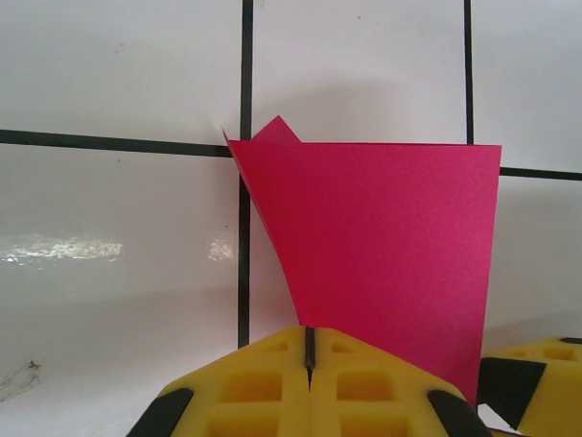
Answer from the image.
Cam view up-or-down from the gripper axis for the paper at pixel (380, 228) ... Up
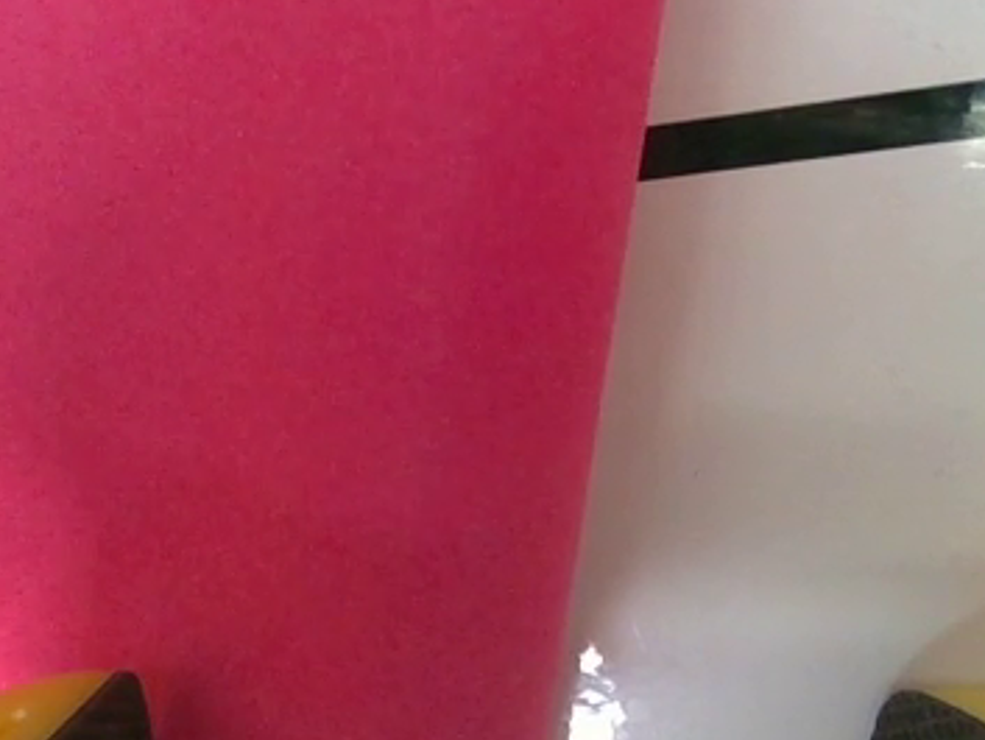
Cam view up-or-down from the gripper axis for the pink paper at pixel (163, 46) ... Up
